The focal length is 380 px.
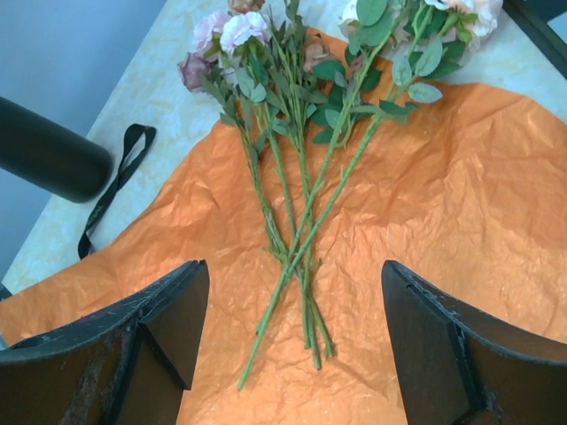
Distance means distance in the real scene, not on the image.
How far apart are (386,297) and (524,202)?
0.218 metres

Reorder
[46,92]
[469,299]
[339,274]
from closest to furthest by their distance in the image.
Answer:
1. [469,299]
2. [339,274]
3. [46,92]

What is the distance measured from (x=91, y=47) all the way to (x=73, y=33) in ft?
0.114

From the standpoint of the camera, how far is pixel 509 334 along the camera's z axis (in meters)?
0.077

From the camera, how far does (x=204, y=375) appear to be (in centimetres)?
39.4

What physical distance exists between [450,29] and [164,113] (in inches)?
16.78

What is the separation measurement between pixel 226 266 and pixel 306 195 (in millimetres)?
121

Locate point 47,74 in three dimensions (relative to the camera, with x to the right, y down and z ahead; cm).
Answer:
(-40.3, -23.6, 67.1)

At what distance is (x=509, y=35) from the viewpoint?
368 mm

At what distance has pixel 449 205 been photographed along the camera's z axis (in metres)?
0.314

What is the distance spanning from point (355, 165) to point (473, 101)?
12.3 cm

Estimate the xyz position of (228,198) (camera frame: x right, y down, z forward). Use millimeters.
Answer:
(-67, -17, 473)

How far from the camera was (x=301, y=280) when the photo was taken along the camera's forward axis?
37.5cm

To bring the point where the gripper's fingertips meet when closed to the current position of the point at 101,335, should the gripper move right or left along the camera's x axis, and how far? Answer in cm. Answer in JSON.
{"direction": "left", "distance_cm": 4.0}

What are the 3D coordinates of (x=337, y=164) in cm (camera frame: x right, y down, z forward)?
(5.9, -5.2, 40.8)

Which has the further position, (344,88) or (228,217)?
(228,217)

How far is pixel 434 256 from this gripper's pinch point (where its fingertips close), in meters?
0.209

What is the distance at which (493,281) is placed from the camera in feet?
0.947

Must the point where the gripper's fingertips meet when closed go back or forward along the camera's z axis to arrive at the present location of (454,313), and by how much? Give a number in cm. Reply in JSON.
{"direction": "back", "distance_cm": 6.0}

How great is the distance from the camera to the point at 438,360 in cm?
8.6

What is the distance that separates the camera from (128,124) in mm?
649

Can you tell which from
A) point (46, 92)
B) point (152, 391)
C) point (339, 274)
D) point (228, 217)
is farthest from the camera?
point (46, 92)

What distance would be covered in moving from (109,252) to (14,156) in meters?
0.175

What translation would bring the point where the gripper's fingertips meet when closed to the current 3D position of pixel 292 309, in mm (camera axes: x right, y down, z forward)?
(6, 74, 229)

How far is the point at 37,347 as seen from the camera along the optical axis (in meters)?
0.070

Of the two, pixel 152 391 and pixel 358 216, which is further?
pixel 358 216
